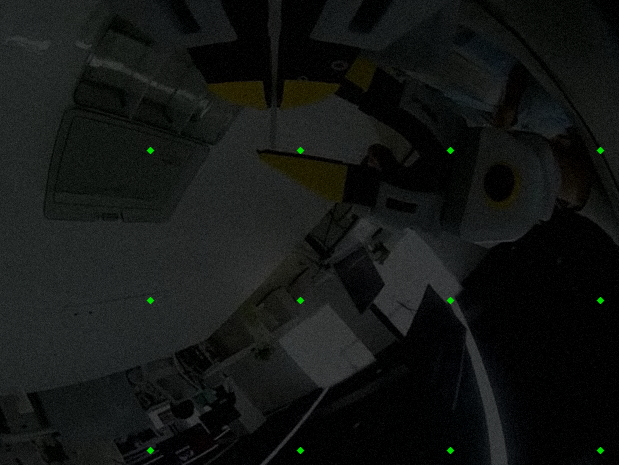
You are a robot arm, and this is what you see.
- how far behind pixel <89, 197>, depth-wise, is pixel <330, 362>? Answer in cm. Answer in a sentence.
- Pixel <330, 362> is more remote from the camera than pixel <89, 197> by 461.4 centimetres.
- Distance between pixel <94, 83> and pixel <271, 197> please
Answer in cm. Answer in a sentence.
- Taking depth into account, pixel <94, 83> and pixel <271, 197> are 41.1 centimetres apart.
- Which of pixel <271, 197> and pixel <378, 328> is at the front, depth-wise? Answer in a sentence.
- Checking pixel <271, 197> against pixel <378, 328>, the one with less depth is pixel <271, 197>.
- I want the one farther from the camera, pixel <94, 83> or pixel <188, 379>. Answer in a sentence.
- Of pixel <94, 83> and pixel <188, 379>, the one sitting further away is pixel <188, 379>.
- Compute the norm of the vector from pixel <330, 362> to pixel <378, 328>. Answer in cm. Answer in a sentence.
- The segment joining pixel <330, 362> and pixel <378, 328> has a length of 129.5 centimetres.
